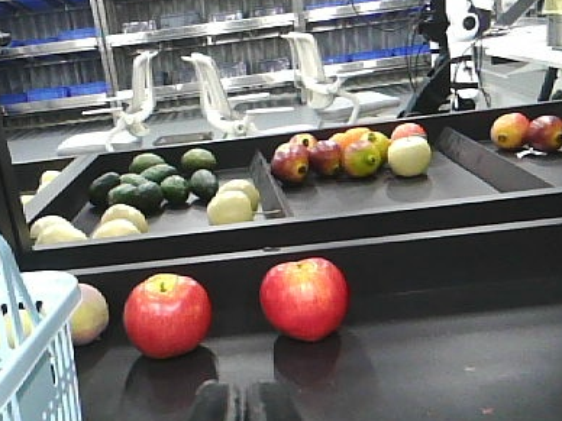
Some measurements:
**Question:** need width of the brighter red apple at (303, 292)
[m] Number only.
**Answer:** 0.098

